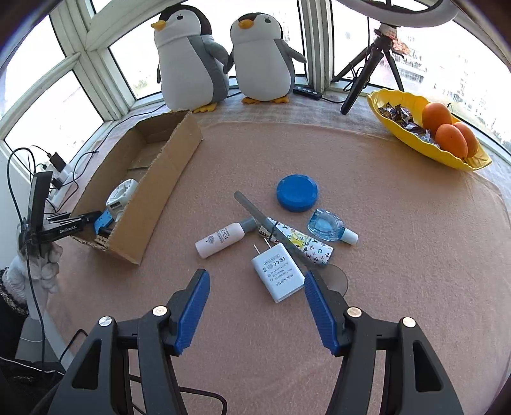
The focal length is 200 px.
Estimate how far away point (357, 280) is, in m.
0.180
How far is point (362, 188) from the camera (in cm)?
23.2
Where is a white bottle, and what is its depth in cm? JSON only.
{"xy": [231, 234], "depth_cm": 21.1}
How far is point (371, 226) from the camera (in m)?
0.205
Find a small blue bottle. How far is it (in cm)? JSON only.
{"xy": [325, 225], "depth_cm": 20.2}
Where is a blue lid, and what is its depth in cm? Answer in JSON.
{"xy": [297, 191], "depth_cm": 23.0}
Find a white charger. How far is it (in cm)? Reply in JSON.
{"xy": [275, 267], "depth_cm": 18.0}
